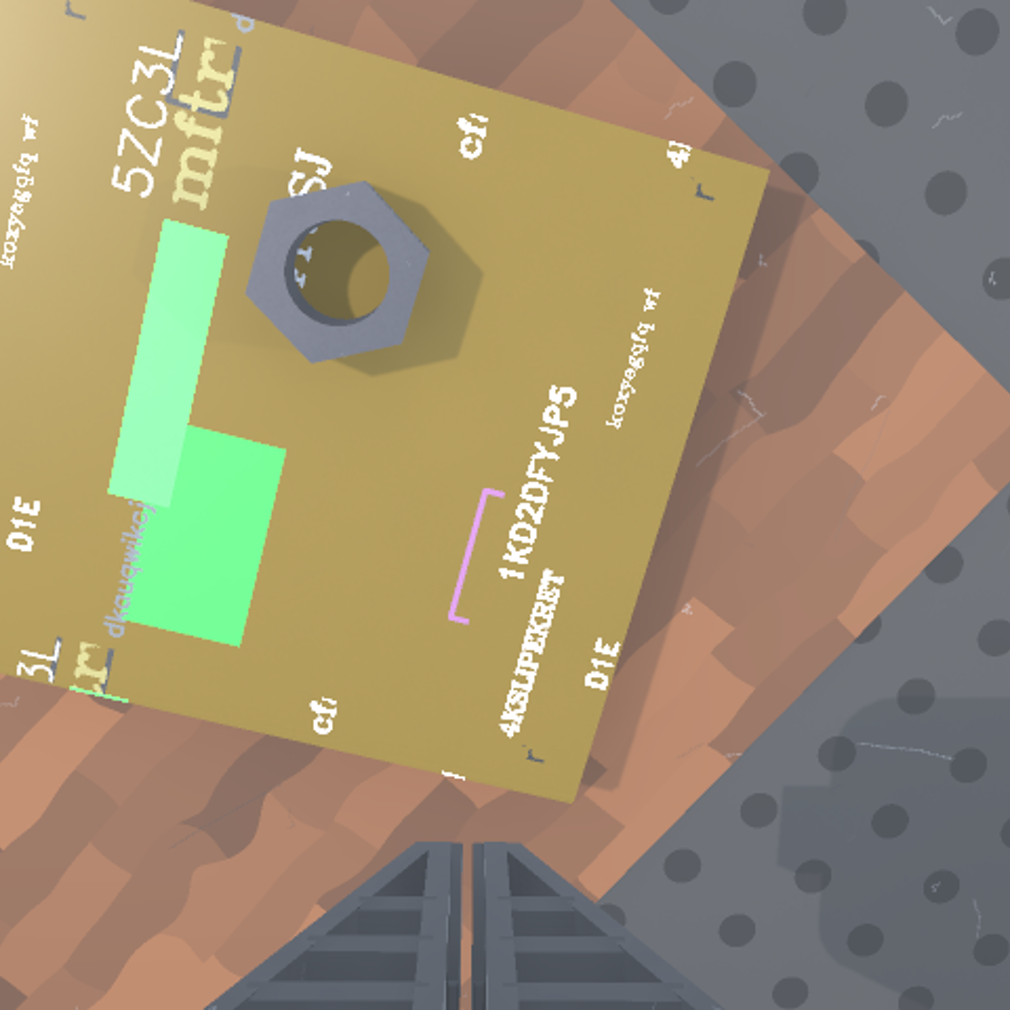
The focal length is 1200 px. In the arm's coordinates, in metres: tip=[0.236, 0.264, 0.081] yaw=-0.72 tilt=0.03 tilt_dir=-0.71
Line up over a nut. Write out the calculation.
Nut: pixel (283, 280)
Where the gripper would land: (453, 555)
Error right in the image ≈ -0.027 m
Error up in the image ≈ 0.049 m
Image right, in the arm's axes = (cos(yaw), sin(yaw)) = (cos(-0.72), sin(-0.72)) = (0.752, -0.659)
Image up, in the arm's axes = (-sin(yaw), cos(yaw)) = (0.659, 0.752)
Move = error right × image right + error up × image up = -0.027 × (0.752, -0.659) + 0.049 × (0.659, 0.752) = (0.012, 0.055) m
Target = tip + move = (0.236, 0.264) + (0.012, 0.055) = (0.248, 0.319) m
Length of the move = √(0.012² + 0.055²) = 0.056 m
Lined up before moving (within 0.02 m)? 0.056 ≥ 0.02, so no
